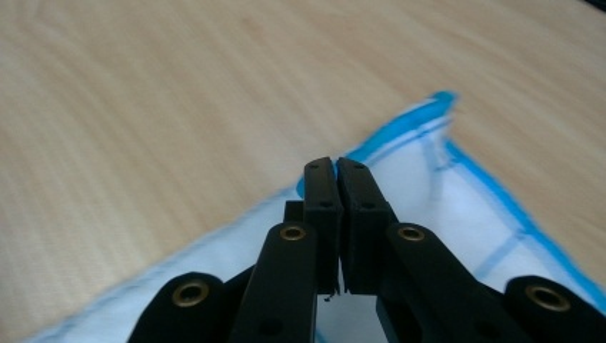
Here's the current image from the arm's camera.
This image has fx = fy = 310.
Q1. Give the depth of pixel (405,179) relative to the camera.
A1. roughly 6.2 in

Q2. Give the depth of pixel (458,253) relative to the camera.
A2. roughly 5.6 in

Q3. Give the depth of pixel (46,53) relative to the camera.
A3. roughly 7.1 in

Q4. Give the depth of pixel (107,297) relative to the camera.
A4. roughly 4.8 in

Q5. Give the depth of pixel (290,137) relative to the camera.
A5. roughly 6.6 in

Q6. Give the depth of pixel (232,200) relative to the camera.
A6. roughly 5.8 in

